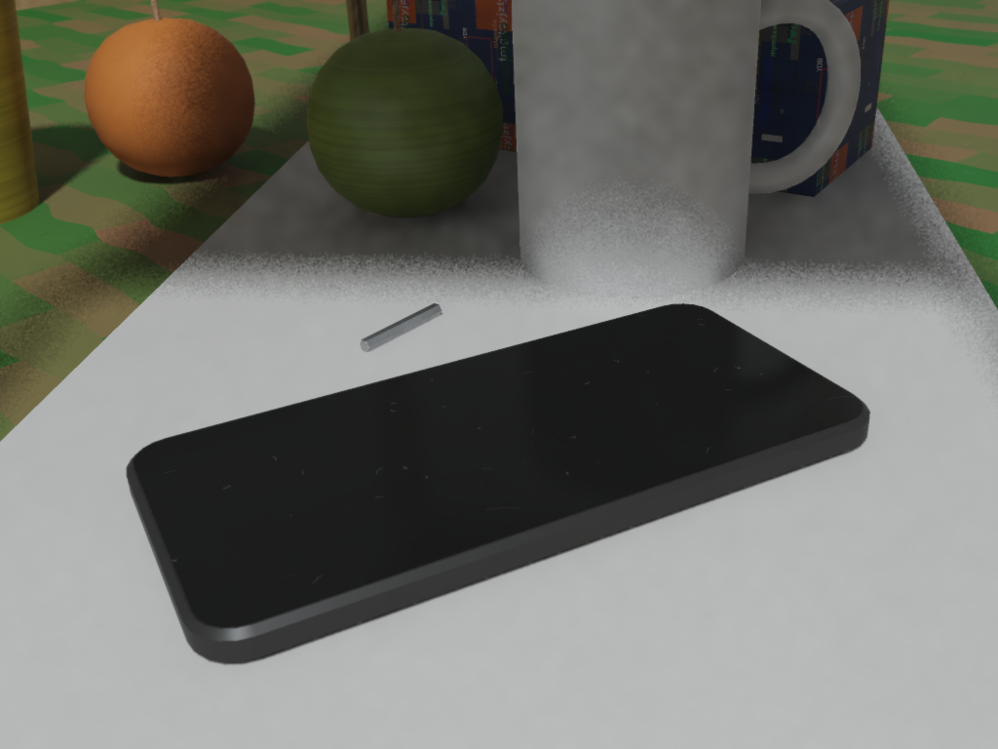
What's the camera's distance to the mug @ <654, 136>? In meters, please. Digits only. 0.313
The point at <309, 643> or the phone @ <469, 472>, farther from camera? phone @ <469, 472>
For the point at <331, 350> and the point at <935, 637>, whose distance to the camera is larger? point at <331, 350>
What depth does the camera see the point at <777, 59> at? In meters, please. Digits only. 0.394
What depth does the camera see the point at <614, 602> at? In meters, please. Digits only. 0.212
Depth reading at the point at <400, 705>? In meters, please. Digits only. 0.191
